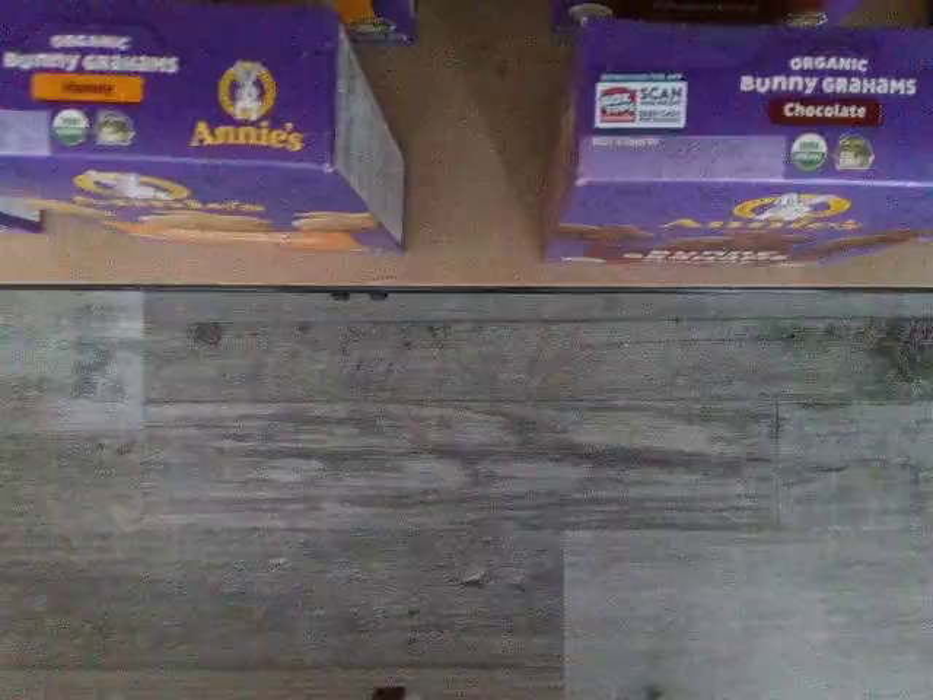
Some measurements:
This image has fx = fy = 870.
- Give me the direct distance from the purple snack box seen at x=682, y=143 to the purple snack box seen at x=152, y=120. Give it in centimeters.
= 14.9
